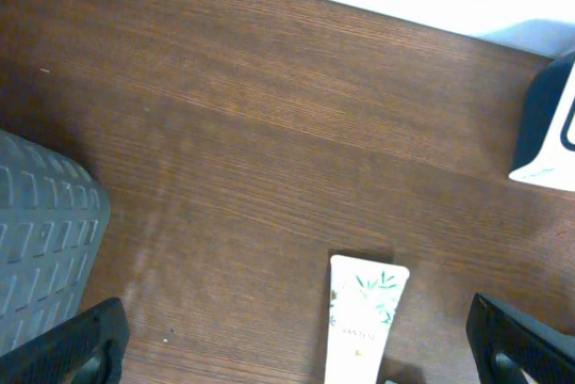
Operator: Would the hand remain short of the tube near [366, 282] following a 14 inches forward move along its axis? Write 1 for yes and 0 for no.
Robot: 0
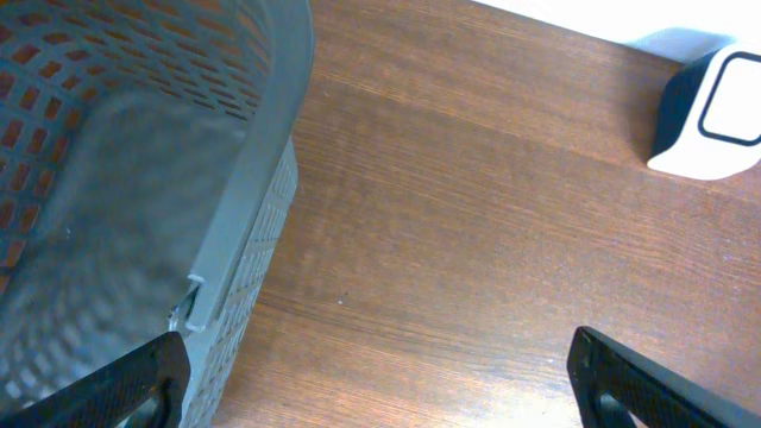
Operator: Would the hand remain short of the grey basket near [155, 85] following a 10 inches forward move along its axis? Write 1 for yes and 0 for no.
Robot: 1
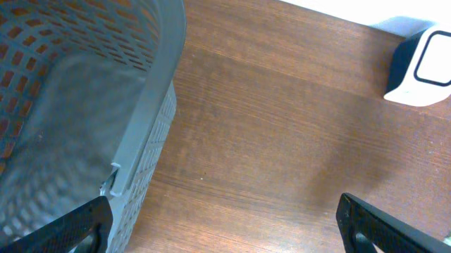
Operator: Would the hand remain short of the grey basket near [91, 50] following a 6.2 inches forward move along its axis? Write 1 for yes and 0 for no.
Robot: 1
